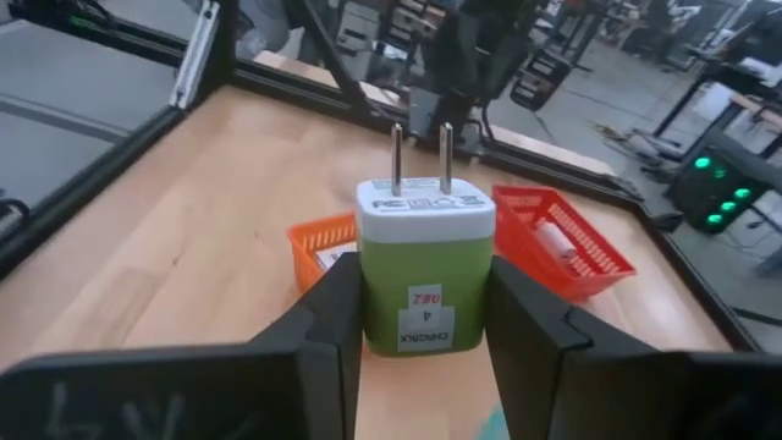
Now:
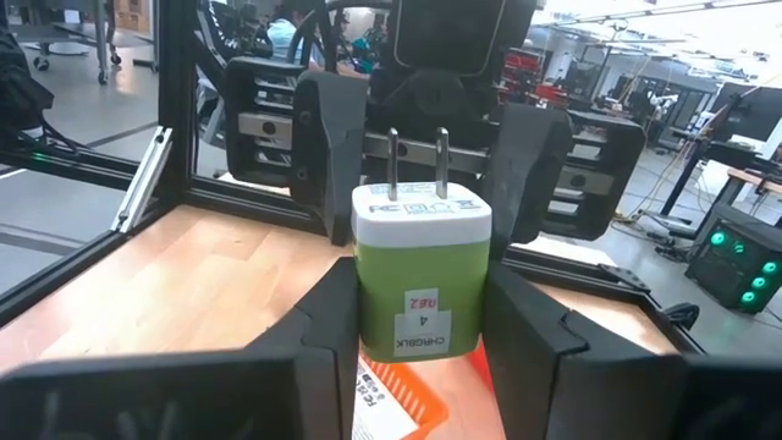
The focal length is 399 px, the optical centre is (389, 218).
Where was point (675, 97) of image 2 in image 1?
[697, 8]
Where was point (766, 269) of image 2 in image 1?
[738, 194]
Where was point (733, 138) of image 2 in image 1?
[745, 61]
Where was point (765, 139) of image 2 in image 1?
[775, 65]
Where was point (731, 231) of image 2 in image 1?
[716, 157]
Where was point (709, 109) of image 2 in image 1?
[730, 26]
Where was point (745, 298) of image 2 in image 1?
[711, 219]
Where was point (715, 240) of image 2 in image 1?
[699, 164]
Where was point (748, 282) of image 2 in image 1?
[717, 206]
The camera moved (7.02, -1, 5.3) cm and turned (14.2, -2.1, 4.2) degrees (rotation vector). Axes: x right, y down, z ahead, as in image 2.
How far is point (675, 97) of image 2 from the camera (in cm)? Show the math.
Match in image 1: (697, 8)
Lens distortion: small
With the camera's turn undone = (697, 8) rotated by (-14.2, 2.1, -4.2) degrees = (677, 98)
Disparity in x = 677 - 675 = 2 px, too small to triangulate
Depth by eye: about 404.9 cm
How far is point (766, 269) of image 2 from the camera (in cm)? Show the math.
Match in image 1: (738, 194)
Lens distortion: small
With the camera's turn undone = (738, 194) rotated by (-14.2, 2.1, -4.2) degrees = (769, 267)
Disparity in x = 769 - 766 = 3 px, too small to triangulate
Depth by eye: about 267.4 cm
